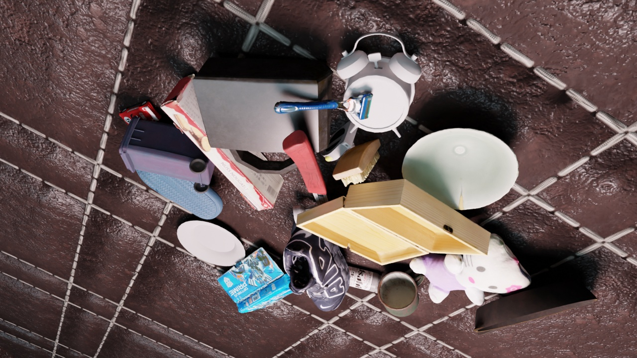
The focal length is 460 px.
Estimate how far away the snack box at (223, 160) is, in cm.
81.8
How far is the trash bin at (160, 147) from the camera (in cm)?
84.4
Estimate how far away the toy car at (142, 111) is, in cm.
85.7
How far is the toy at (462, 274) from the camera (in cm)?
89.3
